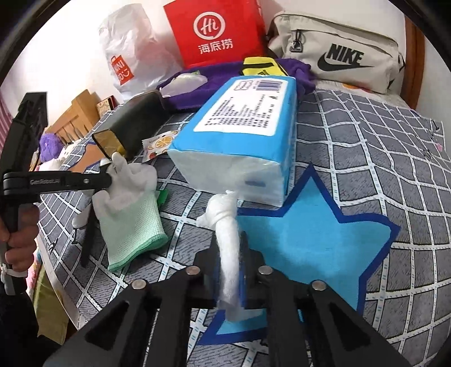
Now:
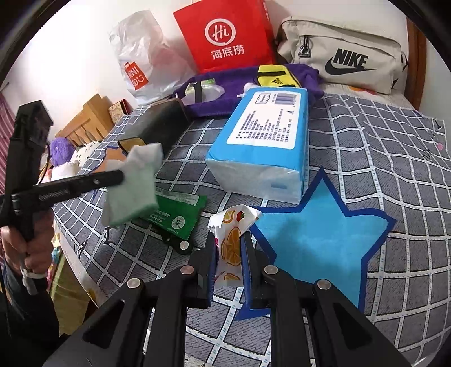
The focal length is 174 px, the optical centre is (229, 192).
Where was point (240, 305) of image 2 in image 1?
[204, 328]
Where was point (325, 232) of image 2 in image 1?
[314, 242]
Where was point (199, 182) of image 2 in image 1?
[168, 179]
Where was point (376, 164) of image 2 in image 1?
[375, 161]
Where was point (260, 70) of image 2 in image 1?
[246, 62]
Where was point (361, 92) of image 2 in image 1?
[355, 90]
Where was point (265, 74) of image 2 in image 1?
[251, 66]
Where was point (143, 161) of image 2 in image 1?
moved
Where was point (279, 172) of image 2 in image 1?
[253, 163]
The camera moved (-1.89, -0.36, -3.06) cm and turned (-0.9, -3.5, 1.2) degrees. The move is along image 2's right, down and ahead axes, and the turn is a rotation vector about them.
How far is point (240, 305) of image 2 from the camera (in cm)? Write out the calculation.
In image 1: (204, 328)
Lens distortion: too large to triangulate
Depth ≈ 12.5 cm
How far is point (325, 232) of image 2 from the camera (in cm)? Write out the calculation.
In image 1: (314, 242)
Lens distortion: too large to triangulate
Depth ≈ 13.9 cm
